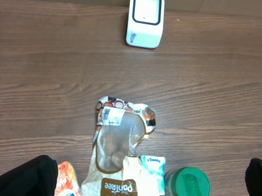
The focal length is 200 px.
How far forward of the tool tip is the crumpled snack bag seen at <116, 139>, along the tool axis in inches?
9.6 inches forward.

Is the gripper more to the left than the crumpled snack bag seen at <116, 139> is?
No.

